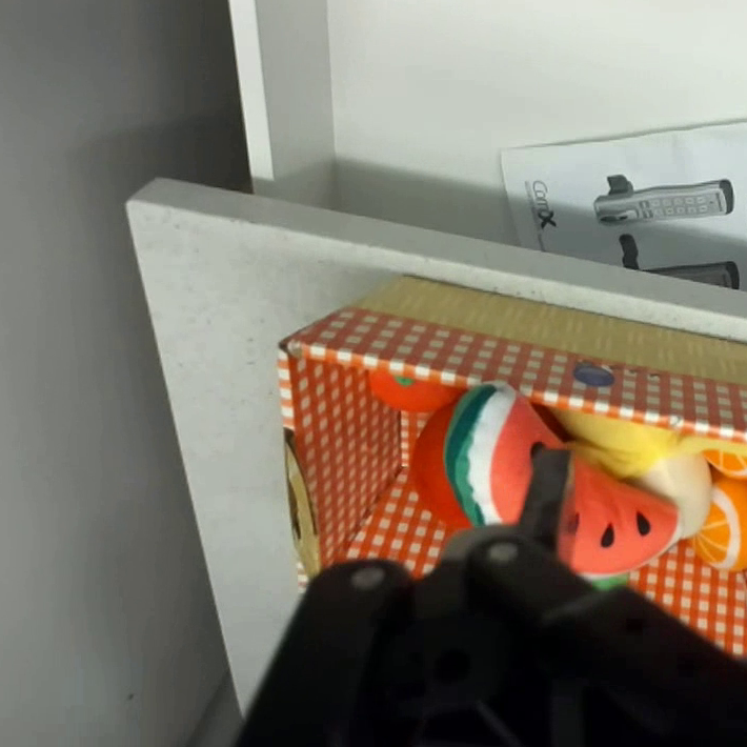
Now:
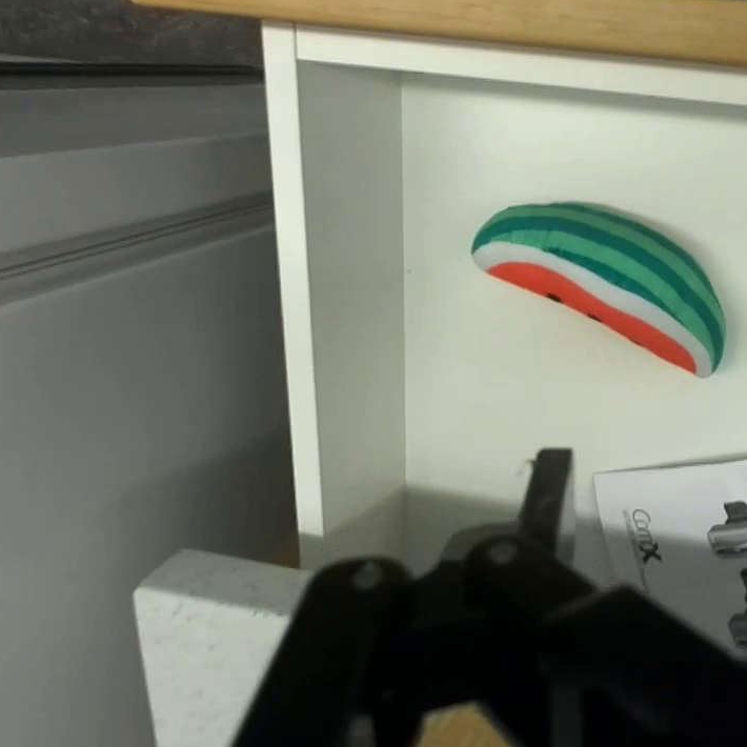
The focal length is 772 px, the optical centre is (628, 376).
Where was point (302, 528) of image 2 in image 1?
[255, 174]
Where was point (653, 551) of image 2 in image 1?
[549, 218]
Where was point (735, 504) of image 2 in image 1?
[616, 177]
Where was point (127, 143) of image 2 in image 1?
out of view
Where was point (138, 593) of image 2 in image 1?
[130, 204]
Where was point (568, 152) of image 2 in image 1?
out of view
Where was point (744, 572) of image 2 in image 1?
[622, 237]
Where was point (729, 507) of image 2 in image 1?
[611, 180]
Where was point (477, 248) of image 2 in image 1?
out of view
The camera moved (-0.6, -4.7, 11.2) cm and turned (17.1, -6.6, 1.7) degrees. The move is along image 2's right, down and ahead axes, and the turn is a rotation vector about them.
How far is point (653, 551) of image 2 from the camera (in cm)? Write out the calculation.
Match in image 1: (549, 218)
Lens distortion: small
With the camera's turn undone = (549, 218) rotated by (-17.1, 6.6, -1.7) degrees = (638, 452)
Disparity in y = 452 - 551 = -99 px
Pixels from centre = 452 - 376 = 76 px
Depth = (focal length * move down - pixels from centre * move ahead) / disparity = (772 * (-4.7) - 76 * 11.2) / (-99) = (-3628.4 - 851.2) / (-99) = -4479.6 / (-99) = 45.2 cm
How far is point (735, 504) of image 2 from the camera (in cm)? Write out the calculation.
Match in image 1: (616, 177)
Lens distortion: small
With the camera's turn undone = (616, 177) rotated by (-17.1, 6.6, -1.7) degrees = (702, 411)
Disparity in y = 411 - 504 = -93 px
Pixels from centre = 411 - 376 = 35 px
Depth = (focal length * move down - pixels from centre * move ahead) / disparity = (772 * (-4.7) - 35 * 11.2) / (-93) = (-3628.4 - 392) / (-93) = -4020.4 / (-93) = 43.2 cm
